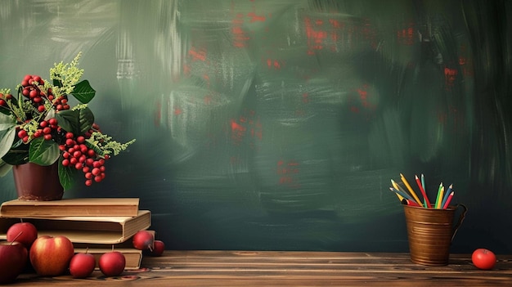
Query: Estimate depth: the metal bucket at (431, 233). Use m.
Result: 1.242 m.
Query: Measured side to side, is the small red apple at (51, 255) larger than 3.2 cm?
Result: Yes.
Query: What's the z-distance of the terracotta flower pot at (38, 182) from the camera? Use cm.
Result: 122.4 cm.
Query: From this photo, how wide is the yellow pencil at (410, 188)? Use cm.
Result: 0.7 cm.
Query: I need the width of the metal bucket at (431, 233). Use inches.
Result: 3.8 in.
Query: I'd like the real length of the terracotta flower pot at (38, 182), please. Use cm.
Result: 8.8 cm.
